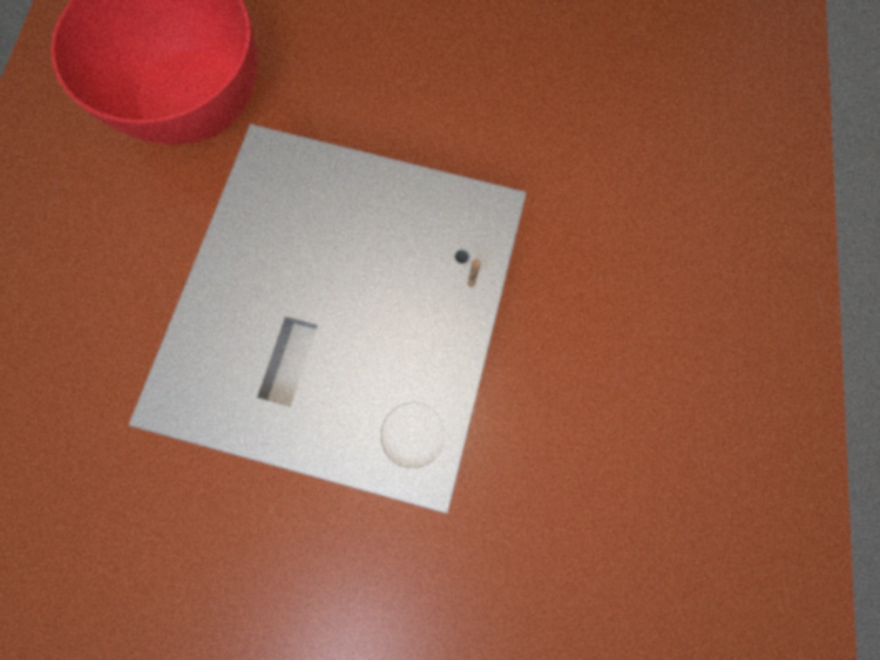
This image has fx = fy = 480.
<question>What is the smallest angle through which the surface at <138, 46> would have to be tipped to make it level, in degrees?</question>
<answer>55</answer>
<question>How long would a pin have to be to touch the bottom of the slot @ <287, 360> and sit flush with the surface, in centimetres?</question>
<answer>1.8</answer>
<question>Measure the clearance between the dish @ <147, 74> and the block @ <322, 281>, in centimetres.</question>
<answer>3.6</answer>
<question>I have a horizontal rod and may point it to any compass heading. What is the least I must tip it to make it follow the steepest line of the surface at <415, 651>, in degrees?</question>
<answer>0</answer>
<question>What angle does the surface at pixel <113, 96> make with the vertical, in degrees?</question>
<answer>33</answer>
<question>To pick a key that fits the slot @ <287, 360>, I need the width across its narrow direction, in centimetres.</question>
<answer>2.0</answer>
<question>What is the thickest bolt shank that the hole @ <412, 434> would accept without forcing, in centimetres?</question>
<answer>3.6</answer>
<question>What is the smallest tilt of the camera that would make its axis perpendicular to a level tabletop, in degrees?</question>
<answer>13</answer>
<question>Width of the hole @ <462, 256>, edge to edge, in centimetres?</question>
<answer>0.9</answer>
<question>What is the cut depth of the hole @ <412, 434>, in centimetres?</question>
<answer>0.5</answer>
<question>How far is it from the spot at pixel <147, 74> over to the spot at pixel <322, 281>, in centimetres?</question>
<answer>26.0</answer>
